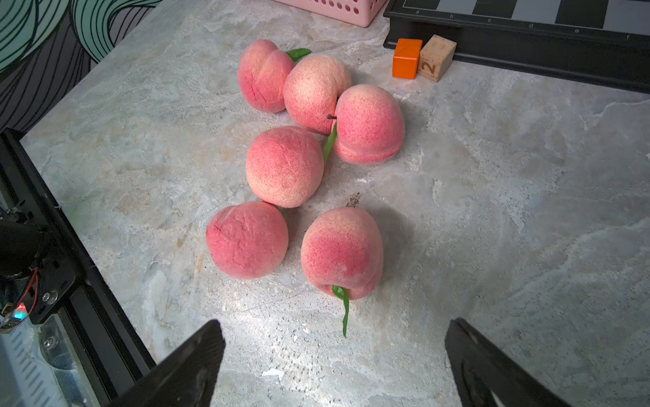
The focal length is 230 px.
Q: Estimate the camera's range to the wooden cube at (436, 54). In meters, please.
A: 0.261
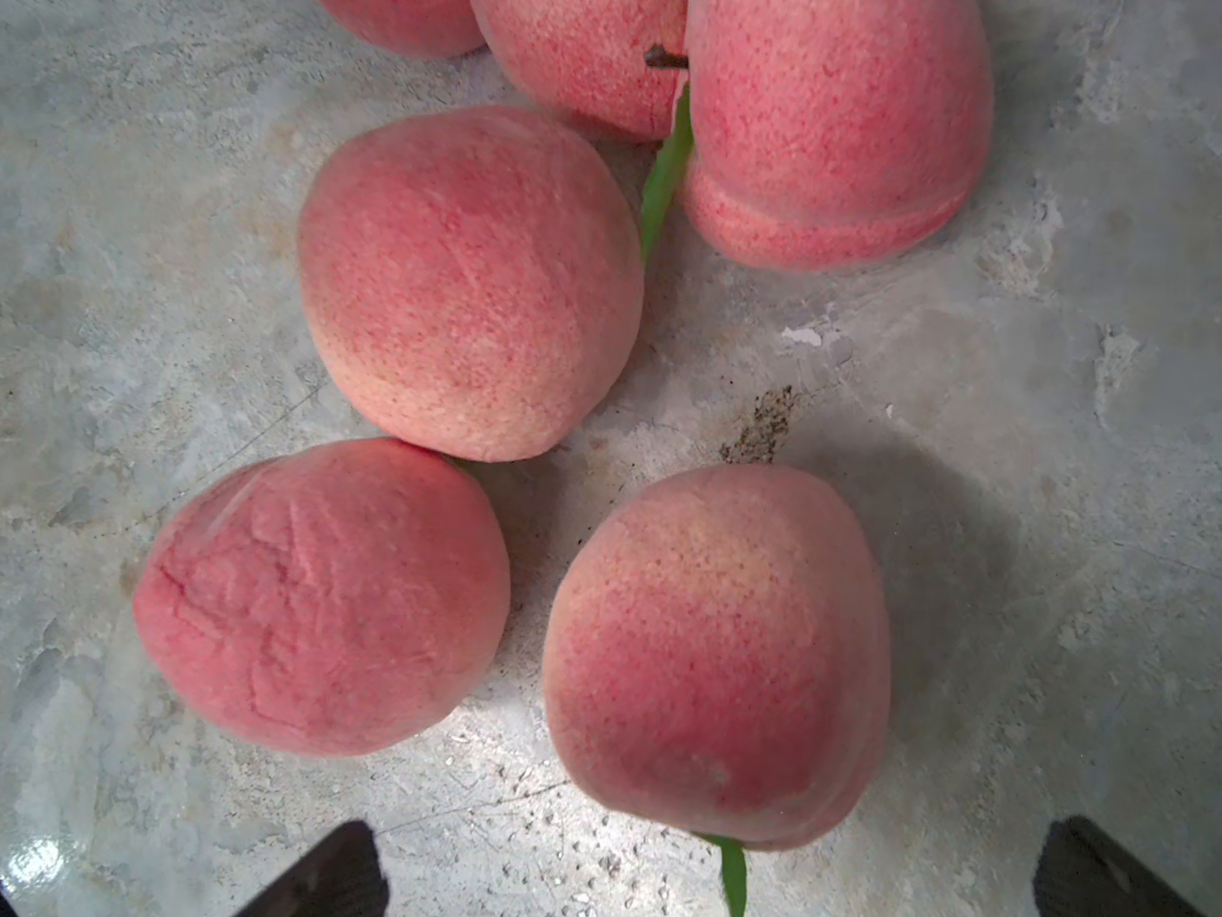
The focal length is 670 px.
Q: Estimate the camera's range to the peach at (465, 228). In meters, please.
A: 0.131
